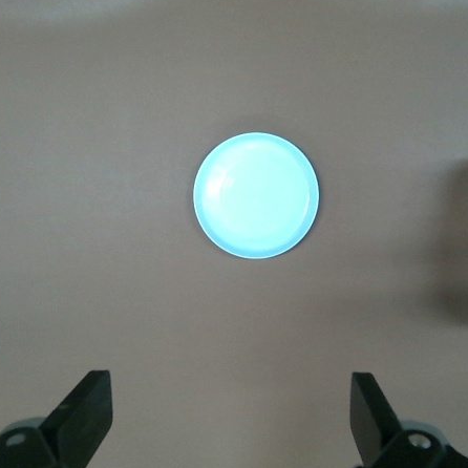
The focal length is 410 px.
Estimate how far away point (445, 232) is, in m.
0.613
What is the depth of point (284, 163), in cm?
60.7
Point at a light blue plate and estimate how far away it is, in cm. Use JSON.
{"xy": [256, 184], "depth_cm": 61.2}
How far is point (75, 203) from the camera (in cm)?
63.5
